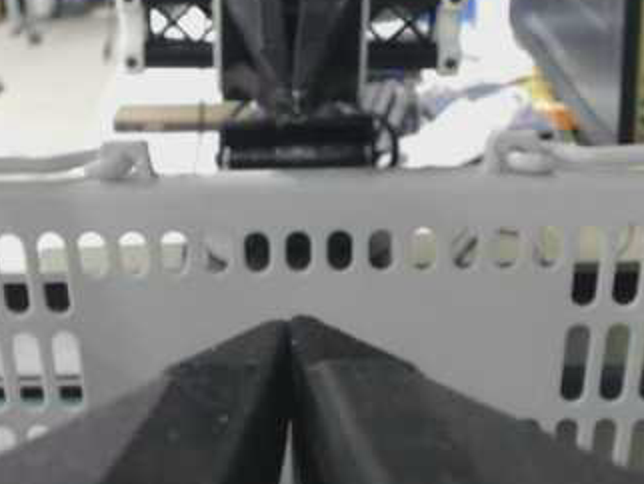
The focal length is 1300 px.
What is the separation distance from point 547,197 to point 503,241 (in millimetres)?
25

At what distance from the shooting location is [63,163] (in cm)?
47.7

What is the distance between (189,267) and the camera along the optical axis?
1.576 ft

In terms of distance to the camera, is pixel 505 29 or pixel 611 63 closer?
pixel 611 63

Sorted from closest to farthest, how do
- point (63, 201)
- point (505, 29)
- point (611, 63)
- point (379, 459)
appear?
point (379, 459)
point (63, 201)
point (611, 63)
point (505, 29)

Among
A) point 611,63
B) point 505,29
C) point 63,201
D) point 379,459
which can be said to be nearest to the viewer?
point 379,459

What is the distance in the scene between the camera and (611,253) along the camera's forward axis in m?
0.472

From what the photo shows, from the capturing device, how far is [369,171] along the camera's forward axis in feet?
1.555

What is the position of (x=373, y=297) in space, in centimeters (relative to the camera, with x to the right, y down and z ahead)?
(1.9, 2.0, 48.4)

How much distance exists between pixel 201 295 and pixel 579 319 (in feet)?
0.460

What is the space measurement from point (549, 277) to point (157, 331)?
147 millimetres

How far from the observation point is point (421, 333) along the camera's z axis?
48.8 centimetres

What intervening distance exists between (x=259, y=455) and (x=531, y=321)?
1.236 ft

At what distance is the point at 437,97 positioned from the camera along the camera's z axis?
1202 mm

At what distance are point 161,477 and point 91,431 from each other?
13 mm

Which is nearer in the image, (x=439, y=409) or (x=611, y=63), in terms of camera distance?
(x=439, y=409)

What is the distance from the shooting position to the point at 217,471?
9.6 cm

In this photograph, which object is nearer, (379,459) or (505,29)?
(379,459)

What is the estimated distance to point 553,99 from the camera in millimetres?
1187

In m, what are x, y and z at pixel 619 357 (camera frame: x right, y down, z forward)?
(0.119, 0.046, 0.527)

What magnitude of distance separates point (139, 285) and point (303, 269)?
0.062 metres

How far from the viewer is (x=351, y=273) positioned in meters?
0.481

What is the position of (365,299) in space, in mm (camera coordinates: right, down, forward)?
(16, 21, 484)
